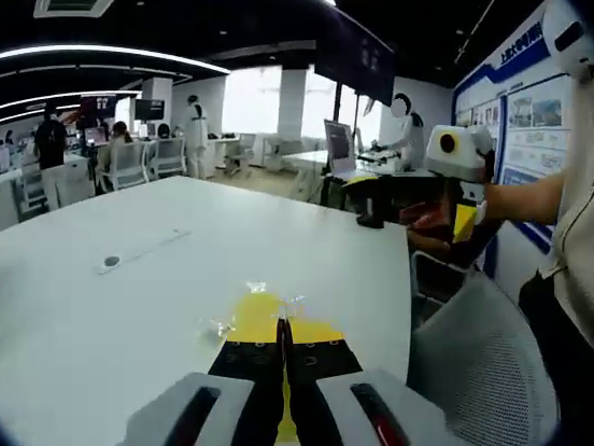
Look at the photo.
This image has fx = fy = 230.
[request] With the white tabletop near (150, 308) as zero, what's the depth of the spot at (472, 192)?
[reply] -11 cm
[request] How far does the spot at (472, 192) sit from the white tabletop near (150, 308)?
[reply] 48 cm
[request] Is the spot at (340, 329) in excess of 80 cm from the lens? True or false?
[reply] false
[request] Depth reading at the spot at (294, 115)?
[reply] 469 cm
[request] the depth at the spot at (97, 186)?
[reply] 217 cm
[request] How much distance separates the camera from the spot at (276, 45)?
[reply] 341 cm
